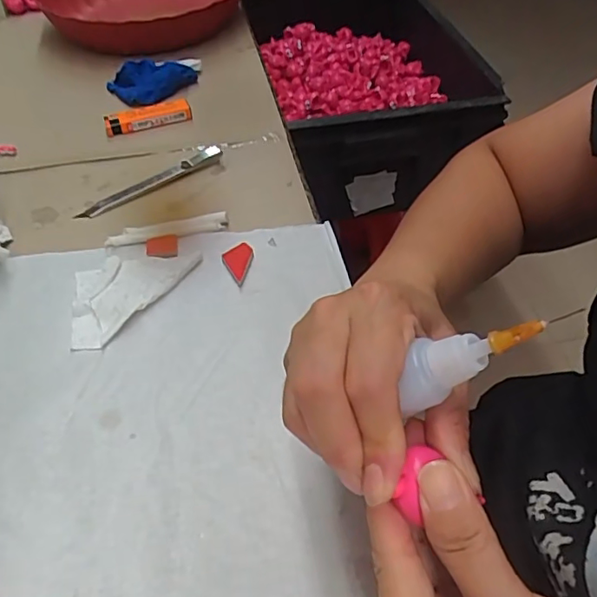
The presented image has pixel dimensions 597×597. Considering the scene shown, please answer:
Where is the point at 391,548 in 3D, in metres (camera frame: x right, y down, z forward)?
(0.031, 0.083, 0.183)

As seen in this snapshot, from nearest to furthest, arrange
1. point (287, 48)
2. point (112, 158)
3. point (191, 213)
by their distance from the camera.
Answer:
point (191, 213), point (112, 158), point (287, 48)

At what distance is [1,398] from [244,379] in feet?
0.476

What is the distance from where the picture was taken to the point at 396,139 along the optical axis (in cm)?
69.8

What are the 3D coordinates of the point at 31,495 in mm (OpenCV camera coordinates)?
(-139, 103, 289)

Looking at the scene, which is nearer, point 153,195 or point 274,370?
point 274,370

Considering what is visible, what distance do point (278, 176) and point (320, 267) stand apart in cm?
11.9

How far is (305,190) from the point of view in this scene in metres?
0.454

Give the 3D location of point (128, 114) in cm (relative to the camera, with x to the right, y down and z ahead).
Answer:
(-15.7, -17.0, 51.3)

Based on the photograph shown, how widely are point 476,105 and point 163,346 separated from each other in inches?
20.97

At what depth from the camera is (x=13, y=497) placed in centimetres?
28.8

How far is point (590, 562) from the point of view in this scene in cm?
22.7

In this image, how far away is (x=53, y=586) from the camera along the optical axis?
26.0 centimetres

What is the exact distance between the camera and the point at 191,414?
31.5cm

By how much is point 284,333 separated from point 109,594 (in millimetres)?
168

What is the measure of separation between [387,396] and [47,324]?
0.871ft

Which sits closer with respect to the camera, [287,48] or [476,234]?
[476,234]

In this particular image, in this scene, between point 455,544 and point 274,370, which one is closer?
point 455,544

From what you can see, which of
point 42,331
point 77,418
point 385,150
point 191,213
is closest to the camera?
point 77,418

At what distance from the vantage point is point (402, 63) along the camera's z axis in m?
0.911

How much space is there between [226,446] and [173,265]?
14.6 centimetres

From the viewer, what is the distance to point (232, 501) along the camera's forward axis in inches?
11.05

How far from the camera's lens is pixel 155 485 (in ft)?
0.941
